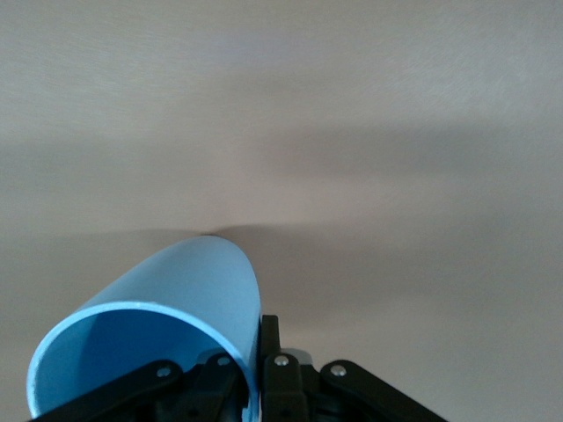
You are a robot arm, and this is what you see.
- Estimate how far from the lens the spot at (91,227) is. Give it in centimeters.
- Looks like 22.0 centimeters.
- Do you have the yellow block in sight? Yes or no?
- no
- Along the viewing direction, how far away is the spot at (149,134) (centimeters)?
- It's about 20.5 centimeters away.
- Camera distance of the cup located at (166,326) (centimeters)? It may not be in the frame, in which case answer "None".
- Roughly 18.9 centimeters from the viewpoint.
